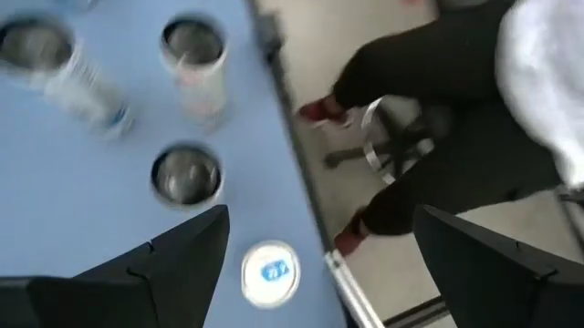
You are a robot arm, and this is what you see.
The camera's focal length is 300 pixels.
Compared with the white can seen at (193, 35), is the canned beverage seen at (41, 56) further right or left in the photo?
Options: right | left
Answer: left
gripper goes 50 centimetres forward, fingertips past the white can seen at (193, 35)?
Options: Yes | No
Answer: Yes
